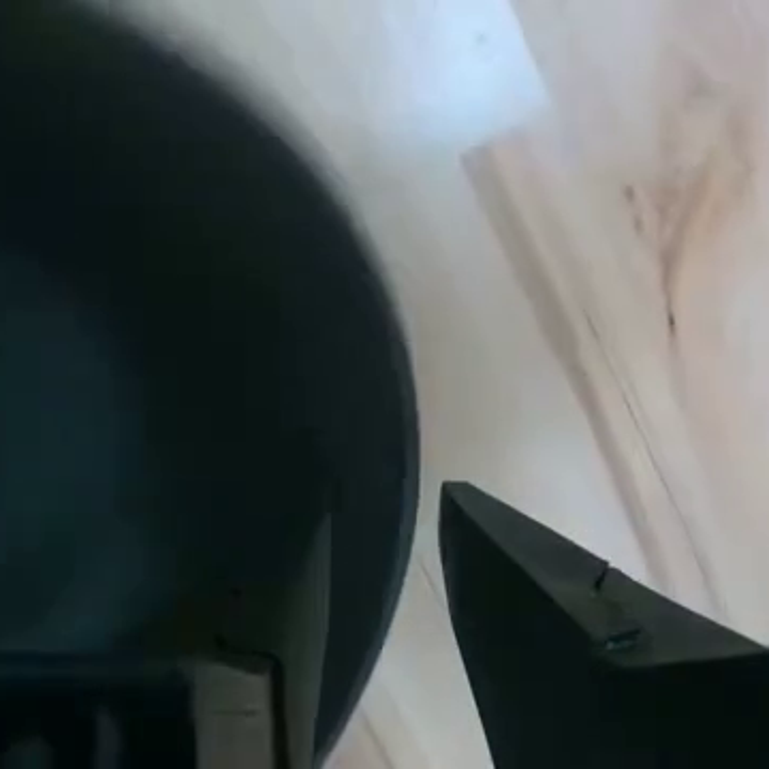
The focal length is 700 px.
Prompt: If I wanted my jaws lined up with the black bowl at pixel [26, 391], how far would I slide sideways?
Response: About 76 mm to the left.

